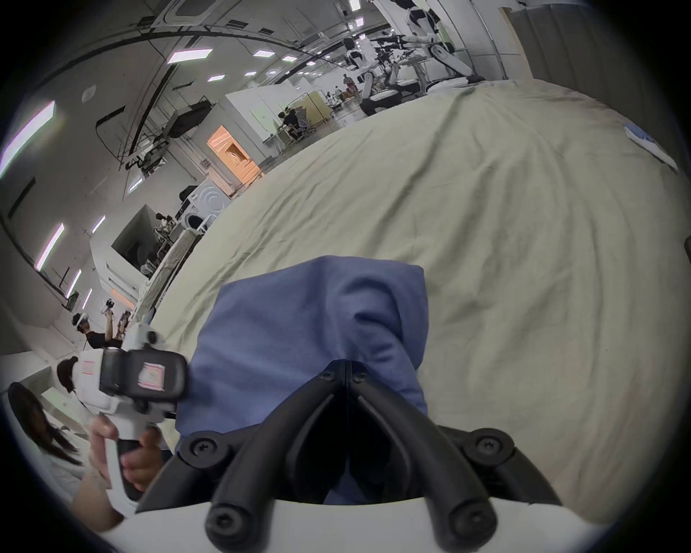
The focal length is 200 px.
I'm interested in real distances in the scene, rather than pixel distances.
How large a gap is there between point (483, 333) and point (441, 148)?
0.265 meters

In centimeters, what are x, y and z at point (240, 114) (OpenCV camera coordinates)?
(-337.2, -522.0, 465.0)

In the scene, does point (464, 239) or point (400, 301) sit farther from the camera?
point (464, 239)

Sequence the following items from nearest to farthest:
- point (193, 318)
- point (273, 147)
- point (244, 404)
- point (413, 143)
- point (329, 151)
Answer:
point (244, 404)
point (413, 143)
point (193, 318)
point (329, 151)
point (273, 147)

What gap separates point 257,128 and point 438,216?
25.175 ft

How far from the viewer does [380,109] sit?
8.560ft

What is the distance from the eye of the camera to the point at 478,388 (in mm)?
84

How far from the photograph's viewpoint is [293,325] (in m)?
0.146

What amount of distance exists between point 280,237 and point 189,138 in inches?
347.26

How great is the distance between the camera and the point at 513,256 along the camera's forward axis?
111 millimetres

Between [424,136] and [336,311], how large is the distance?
13.88 inches

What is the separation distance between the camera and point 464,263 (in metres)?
0.130

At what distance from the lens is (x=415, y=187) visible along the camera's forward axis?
8.24 inches

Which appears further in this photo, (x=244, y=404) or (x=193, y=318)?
(x=193, y=318)

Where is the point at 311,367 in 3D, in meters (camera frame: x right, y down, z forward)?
(-0.022, 0.059, 0.125)

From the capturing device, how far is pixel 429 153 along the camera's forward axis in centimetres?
24.4

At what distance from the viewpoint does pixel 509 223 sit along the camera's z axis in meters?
0.124

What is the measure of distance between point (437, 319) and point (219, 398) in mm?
195

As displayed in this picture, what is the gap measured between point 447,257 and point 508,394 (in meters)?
0.102

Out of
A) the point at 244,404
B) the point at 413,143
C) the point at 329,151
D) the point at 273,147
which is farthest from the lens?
the point at 273,147

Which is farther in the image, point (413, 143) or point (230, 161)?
point (230, 161)

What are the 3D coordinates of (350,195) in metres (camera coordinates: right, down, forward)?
(0.007, -0.115, 0.273)

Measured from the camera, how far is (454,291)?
0.123 meters
